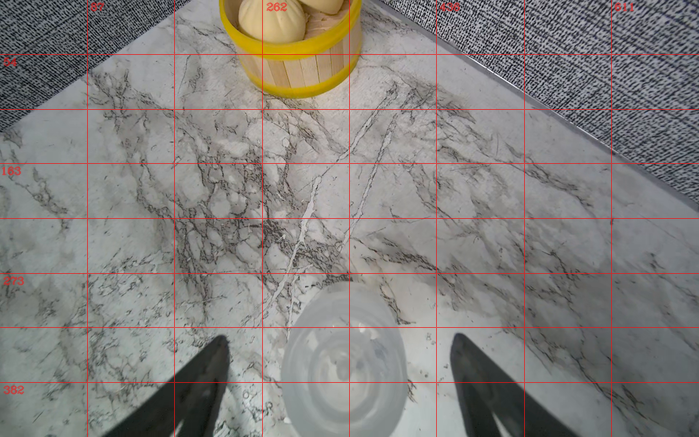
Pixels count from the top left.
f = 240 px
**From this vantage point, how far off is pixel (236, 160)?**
Roughly 28.6 cm.

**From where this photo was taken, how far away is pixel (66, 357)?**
Roughly 22.9 cm.

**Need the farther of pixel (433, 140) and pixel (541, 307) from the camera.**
Pixel (433, 140).

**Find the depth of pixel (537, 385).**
Roughly 20.9 cm.

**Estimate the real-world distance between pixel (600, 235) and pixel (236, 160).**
Roughly 39.3 cm.

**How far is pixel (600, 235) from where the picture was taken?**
Roughly 24.5 cm.

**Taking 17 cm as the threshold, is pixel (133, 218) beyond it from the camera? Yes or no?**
Yes.

